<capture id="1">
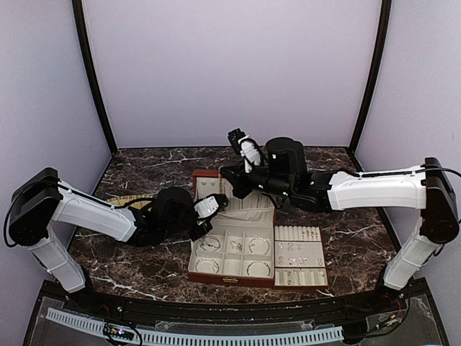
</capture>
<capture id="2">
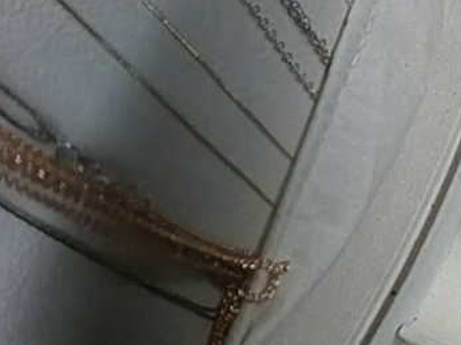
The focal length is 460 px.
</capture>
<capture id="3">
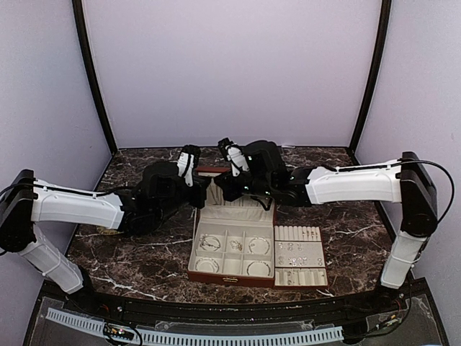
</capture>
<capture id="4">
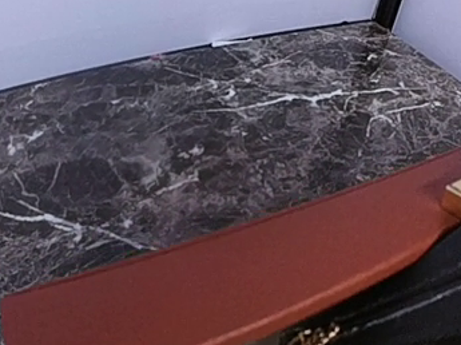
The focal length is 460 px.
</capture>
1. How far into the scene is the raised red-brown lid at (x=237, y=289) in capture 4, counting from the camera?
3.3 inches.
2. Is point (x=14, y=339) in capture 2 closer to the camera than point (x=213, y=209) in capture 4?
Yes.
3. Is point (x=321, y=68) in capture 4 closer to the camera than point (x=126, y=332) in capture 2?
No.
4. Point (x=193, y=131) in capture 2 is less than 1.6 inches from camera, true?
No.
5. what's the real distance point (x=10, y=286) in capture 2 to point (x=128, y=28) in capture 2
2.0 inches.
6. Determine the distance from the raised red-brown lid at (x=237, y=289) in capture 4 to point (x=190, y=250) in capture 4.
0.6 inches.
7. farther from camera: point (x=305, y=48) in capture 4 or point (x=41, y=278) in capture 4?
Point (x=305, y=48) in capture 4.
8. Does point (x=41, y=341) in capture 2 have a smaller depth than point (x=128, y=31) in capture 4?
Yes.
